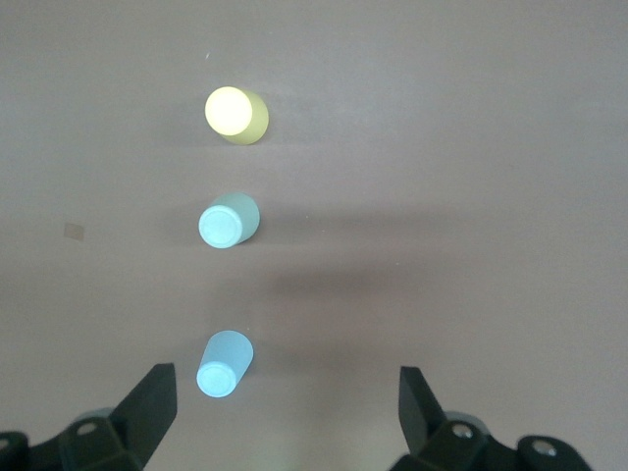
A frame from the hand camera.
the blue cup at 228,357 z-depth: 0.54 meters
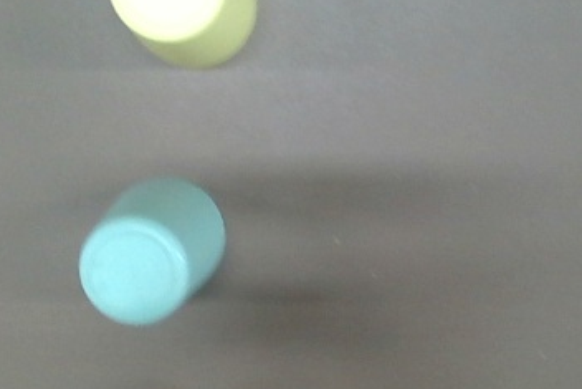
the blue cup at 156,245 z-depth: 0.31 meters
